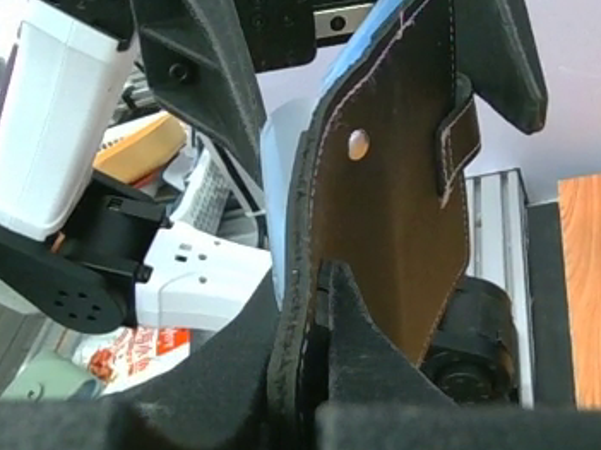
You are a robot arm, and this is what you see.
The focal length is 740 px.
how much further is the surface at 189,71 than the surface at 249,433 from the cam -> 0.167 meters
